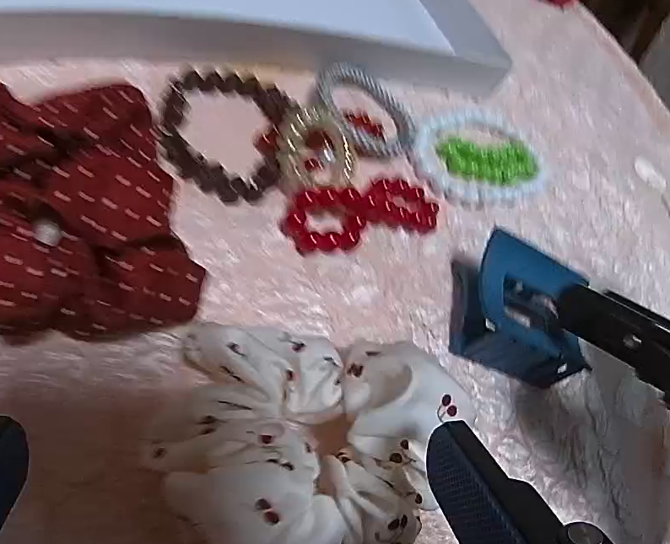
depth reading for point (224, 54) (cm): 22
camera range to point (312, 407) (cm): 14
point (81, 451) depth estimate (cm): 13
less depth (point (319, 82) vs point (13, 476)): point (13, 476)
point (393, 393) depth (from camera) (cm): 13
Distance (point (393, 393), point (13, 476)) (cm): 9
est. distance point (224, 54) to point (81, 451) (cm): 18
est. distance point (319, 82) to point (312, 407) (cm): 16
